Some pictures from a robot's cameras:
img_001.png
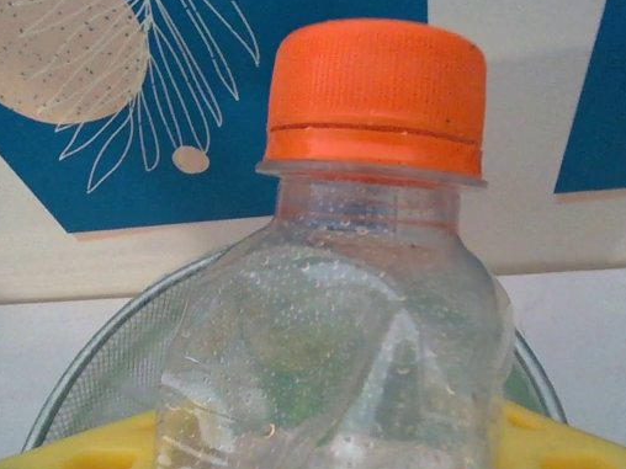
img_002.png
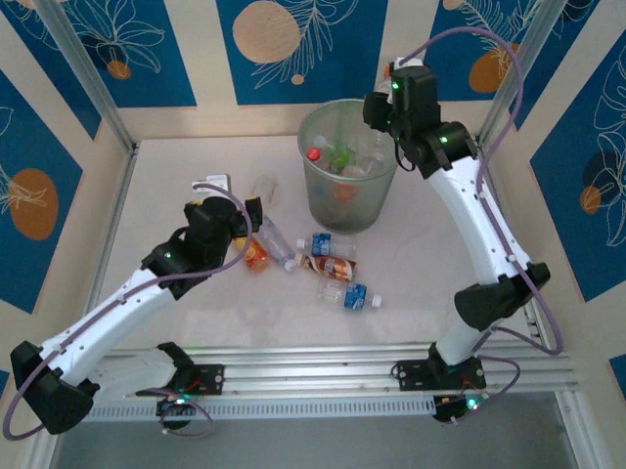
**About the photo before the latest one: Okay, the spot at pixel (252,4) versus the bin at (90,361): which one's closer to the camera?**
the bin at (90,361)

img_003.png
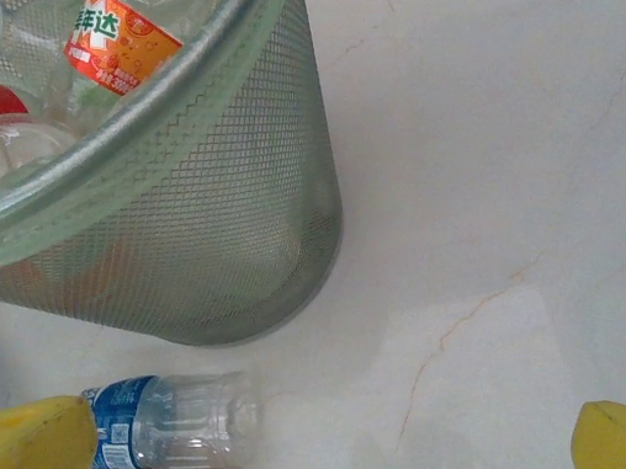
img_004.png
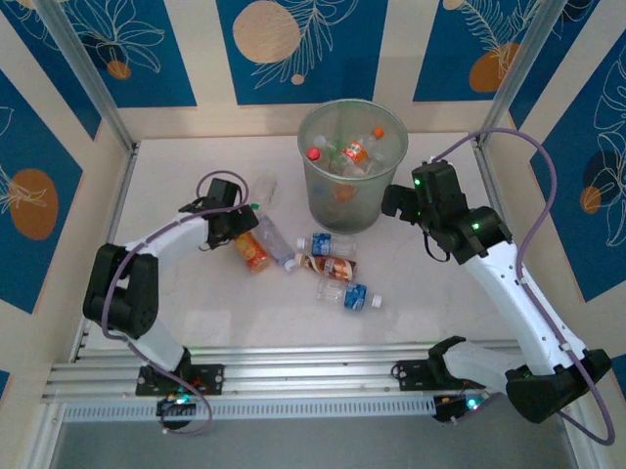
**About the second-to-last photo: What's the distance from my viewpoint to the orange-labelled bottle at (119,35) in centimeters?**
25.0 centimetres

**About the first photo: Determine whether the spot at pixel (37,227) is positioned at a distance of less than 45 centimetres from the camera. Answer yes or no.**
no

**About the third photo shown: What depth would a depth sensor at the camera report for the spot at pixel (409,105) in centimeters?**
44.5 centimetres

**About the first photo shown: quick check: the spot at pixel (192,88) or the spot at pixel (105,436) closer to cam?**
the spot at pixel (105,436)

